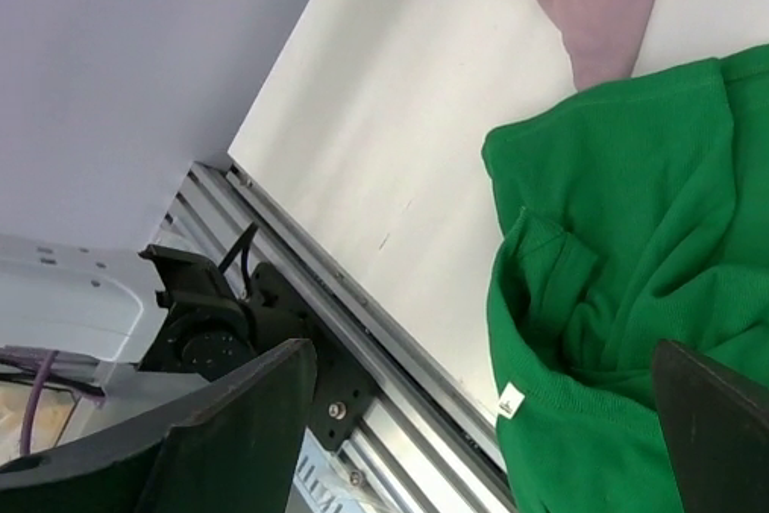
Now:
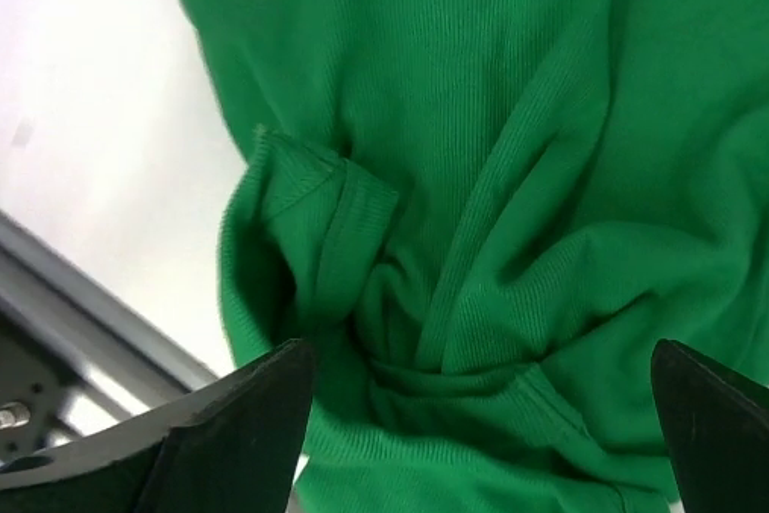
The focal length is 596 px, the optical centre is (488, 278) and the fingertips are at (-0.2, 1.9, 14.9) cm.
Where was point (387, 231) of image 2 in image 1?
[588, 280]
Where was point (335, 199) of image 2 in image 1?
[559, 250]
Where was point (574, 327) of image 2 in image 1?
[710, 340]
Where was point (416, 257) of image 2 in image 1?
[606, 299]
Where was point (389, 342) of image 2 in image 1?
[583, 354]
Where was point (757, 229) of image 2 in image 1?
out of view
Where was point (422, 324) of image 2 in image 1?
[606, 340]
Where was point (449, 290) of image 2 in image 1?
[624, 312]
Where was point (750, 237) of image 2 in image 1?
out of view
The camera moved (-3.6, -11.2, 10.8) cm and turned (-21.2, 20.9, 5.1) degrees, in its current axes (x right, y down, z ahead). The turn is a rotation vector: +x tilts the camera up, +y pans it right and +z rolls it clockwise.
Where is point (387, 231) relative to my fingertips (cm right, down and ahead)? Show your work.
Match in image 1: (588, 280)
Lens distortion: small
Corrected for the turn = (588, 280) rotated by (21.2, -20.9, -5.1) degrees = (354, 46)
Parallax in y = 46 − 231 = -185 px
Pixels from centre = 46 − 278 = -232 px
Depth = (focal length × move down − pixels from centre × move ahead) ÷ parallax = (596 × (-11.2) − (-232) × 10.8) ÷ (-185) = (-6675.2 − (-2505.6)) ÷ (-185) = -4169.6 ÷ (-185) = 22.5 cm
Right of the camera = (x − centre x) × depth ÷ focal length = (387 − 488) × 22.5 ÷ 596 = -3.8 cm
Down from the camera = (y − centre y) × depth ÷ focal length = (231 − 278) × 22.5 ÷ 596 = -1.8 cm
Offset = (right, down, depth) − fingertips = (-3.8, -1.8, 22.5) − (-0.2, 1.9, 14.9) = (-3.6, -3.7, 7.6) cm
Would closing now pinch that exact spot? no
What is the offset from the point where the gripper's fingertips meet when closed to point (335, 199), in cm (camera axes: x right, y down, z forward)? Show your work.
Match in image 1: (559, 250)
Lens distortion: small
Corrected for the turn = (559, 250) rotated by (21.2, -20.9, -5.1) degrees = (318, 11)
Parallax in y = 11 − 199 = -188 px
Pixels from centre = 11 − 278 = -267 px
Depth = (focal length × move down − pixels from centre × move ahead) ÷ parallax = (596 × (-11.2) − (-267) × 10.8) ÷ (-188) = (-6675.2 − (-2883.6)) ÷ (-188) = -3791.6 ÷ (-188) = 20.2 cm
Right of the camera = (x − centre x) × depth ÷ focal length = (335 − 488) × 20.2 ÷ 596 = -5.2 cm
Down from the camera = (y − centre y) × depth ÷ focal length = (199 − 278) × 20.2 ÷ 596 = -2.7 cm
Offset = (right, down, depth) − fingertips = (-5.2, -2.7, 20.2) − (-0.2, 1.9, 14.9) = (-5.0, -4.6, 5.3) cm
Would closing now pinch that exact spot? no
